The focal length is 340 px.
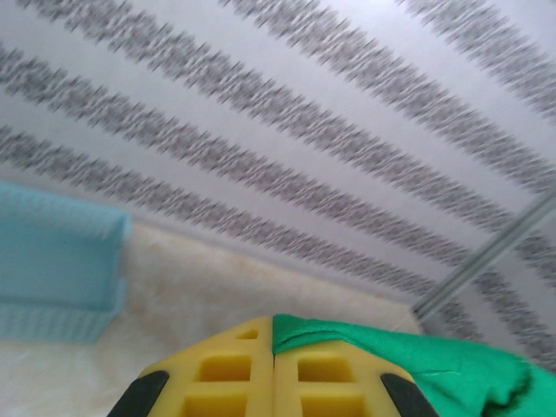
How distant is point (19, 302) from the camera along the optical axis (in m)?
0.463

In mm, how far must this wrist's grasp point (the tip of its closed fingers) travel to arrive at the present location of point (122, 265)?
476

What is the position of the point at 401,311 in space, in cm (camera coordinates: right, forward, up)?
(36.4, 95.7, -28.1)

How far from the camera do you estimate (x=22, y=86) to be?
1.720 ft

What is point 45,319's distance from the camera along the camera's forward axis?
0.411 m

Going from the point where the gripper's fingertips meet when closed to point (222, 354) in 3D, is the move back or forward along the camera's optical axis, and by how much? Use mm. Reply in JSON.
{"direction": "back", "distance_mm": 22}

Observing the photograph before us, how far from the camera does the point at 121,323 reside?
0.520 meters

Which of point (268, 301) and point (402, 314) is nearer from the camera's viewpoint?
point (268, 301)

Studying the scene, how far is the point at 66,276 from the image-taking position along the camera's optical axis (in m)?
0.524

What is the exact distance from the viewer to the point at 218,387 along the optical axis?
0.060 meters

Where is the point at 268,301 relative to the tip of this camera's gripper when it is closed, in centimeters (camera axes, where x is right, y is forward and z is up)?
(-0.8, 62.5, -15.6)

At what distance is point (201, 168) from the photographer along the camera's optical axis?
0.656 m

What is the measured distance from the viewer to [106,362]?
468 millimetres

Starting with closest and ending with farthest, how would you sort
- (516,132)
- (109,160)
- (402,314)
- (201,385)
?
(201,385), (109,160), (516,132), (402,314)

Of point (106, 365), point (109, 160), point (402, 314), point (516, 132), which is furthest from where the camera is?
point (402, 314)

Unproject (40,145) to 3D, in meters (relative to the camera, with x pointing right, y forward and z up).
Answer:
(-0.400, 0.583, 0.114)

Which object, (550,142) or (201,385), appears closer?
(201,385)

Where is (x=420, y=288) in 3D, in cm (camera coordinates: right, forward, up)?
(42.9, 98.1, -22.3)

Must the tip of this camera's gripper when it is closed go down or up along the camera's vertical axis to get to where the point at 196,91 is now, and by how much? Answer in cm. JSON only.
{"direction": "up", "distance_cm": 23.4}

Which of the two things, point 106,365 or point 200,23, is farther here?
point 200,23

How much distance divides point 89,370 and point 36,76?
442mm

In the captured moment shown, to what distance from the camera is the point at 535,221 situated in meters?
0.825

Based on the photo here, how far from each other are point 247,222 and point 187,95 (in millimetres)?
298

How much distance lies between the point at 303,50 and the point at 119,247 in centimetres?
43.0

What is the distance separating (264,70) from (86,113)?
304 mm

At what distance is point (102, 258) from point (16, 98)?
0.939 ft

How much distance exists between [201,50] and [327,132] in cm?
26.5
